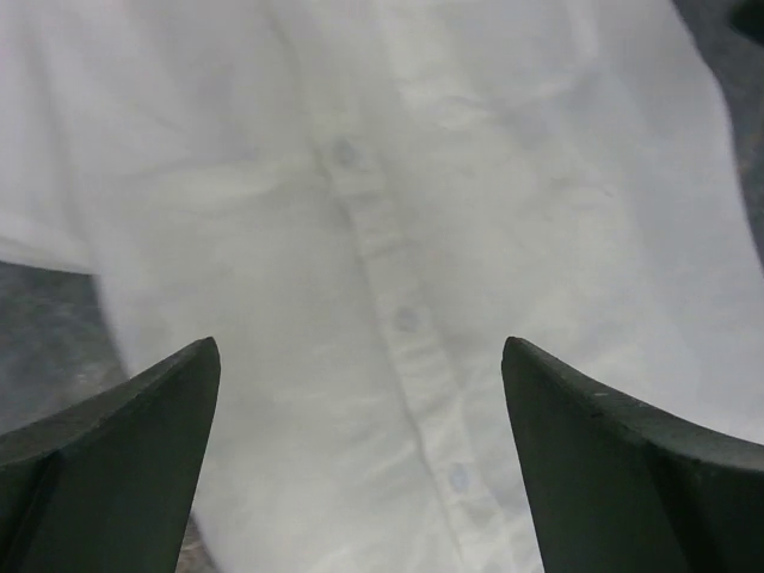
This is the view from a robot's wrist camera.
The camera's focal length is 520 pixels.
camera-to-cloth at <357, 185> distance: 25 centimeters
